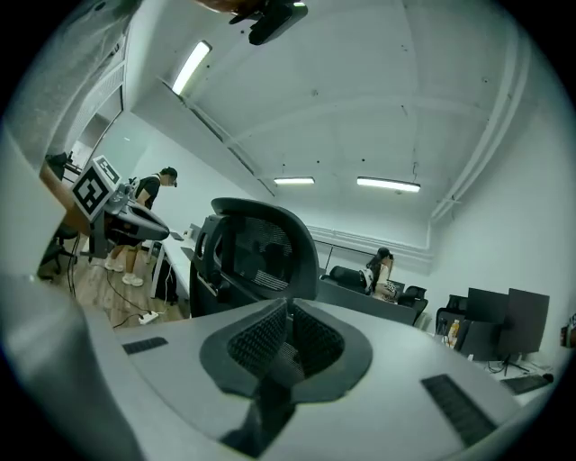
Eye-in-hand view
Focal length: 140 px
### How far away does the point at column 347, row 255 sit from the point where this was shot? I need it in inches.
Approximately 150.3 inches.

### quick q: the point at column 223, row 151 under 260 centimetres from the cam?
Nope.

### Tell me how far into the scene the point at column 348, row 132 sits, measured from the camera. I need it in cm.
Approximately 214.0 centimetres.

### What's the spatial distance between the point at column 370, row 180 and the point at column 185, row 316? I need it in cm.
Approximately 366.3 centimetres.

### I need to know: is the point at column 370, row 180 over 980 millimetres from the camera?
Yep.

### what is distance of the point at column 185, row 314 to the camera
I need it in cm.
Approximately 131.3 centimetres.

